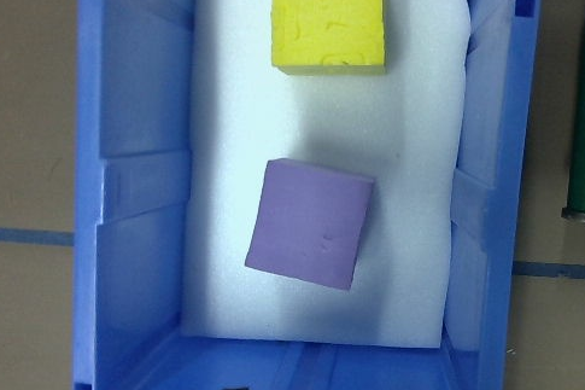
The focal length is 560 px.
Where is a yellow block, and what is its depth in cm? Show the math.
Location: (329, 7)
Edges: (271, 6), (384, 6)
Apparent span = 384 - 271 = 113 px
Actual span ~ 5.8 cm
Depth = focal length * actual span / apparent span = 560 * 5.8 / 113 = 28.7 cm
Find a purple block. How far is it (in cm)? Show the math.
Location: (309, 222)
Edges: (297, 278), (322, 167)
Apparent span = sqrt((322 - 297)**2 + (278 - 167)**2) = 114 px
Actual span ~ 6.2 cm
Depth = focal length * actual span / apparent span = 560 * 6.2 / 114 = 30.5 cm
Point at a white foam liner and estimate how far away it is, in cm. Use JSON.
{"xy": [420, 139], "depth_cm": 35.2}
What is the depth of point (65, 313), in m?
0.404
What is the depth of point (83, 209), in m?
0.255
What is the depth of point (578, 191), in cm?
32.1
